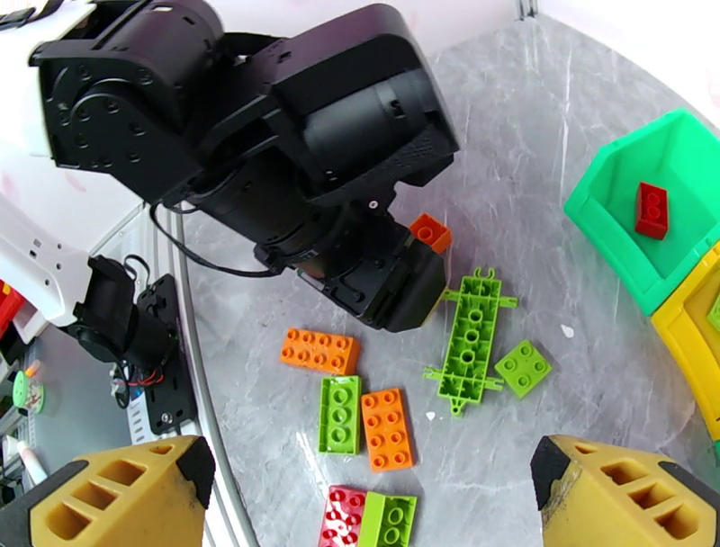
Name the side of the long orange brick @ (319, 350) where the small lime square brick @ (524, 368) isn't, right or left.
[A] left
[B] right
A
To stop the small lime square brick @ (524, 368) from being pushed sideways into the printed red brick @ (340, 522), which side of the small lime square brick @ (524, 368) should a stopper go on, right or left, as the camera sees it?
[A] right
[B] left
B
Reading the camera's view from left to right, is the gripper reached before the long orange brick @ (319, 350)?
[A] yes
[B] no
B
